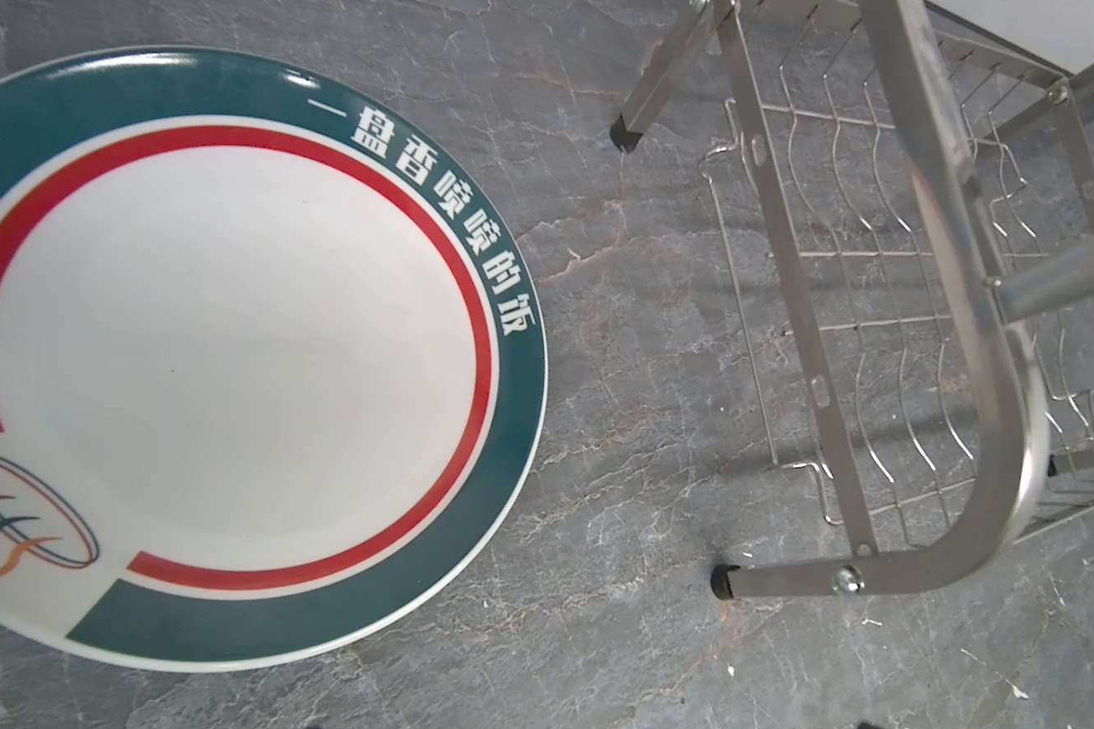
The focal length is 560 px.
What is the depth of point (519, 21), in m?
0.291
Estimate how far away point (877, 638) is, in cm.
31.3
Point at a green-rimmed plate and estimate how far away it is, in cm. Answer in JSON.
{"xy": [175, 362], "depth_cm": 19.1}
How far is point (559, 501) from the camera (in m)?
0.247
